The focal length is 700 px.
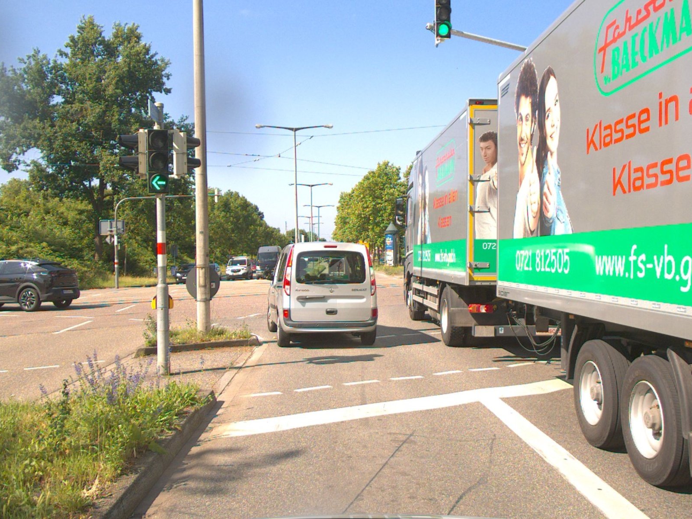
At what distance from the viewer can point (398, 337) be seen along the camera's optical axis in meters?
13.6

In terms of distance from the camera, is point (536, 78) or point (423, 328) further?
point (423, 328)

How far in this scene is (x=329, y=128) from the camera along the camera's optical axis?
48730 mm

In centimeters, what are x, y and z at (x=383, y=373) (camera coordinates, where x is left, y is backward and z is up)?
(-51, -928, -144)

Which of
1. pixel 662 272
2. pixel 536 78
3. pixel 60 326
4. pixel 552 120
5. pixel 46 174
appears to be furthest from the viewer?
pixel 46 174

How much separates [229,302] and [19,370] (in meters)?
14.7

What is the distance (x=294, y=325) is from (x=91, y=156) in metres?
48.7

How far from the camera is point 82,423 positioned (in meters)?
5.45

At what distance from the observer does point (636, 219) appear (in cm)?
498

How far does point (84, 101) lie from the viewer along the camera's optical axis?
5792 centimetres

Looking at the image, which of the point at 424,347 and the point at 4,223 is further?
the point at 4,223

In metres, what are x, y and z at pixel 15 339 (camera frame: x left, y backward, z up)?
(7.06, -14.98, -1.63)

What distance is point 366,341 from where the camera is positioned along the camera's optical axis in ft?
40.4

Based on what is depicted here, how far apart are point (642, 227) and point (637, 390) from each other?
4.11ft

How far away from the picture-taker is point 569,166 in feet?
20.5

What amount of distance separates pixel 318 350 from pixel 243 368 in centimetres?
205

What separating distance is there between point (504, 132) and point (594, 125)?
14.2 feet

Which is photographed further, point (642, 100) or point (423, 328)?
point (423, 328)

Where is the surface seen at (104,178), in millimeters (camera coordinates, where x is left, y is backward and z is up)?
(20540, -59347, 6566)

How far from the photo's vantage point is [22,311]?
75.8 feet

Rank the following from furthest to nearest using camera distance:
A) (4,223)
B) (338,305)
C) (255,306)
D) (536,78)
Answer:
(4,223) > (255,306) > (338,305) > (536,78)

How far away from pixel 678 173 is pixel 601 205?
1221 mm

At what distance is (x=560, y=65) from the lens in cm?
653
